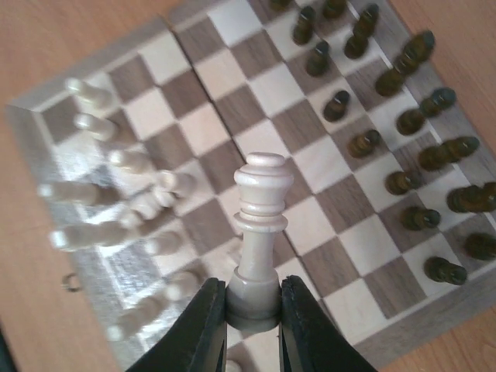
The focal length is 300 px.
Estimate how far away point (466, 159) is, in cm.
19.8
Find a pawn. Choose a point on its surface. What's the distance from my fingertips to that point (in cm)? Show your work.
Where the fingertips would meet: pixel (251, 293), depth ≈ 9.5 cm
Pawn: pixel (439, 270), depth ≈ 17.7 cm
Forward = object depth − fingertip depth = 17.7 − 9.5 = 8.2 cm
Right of the fingertips ≈ 11.2 cm
Down from the fingertips ≈ 1.7 cm
Straight-line distance = √(forward² + right² + down²) = √(8.2² + 11.2² + 1.7²) = 14.0 cm
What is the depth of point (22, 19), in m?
0.263
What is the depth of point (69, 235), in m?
0.162
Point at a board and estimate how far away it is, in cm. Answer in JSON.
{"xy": [214, 89], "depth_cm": 21.6}
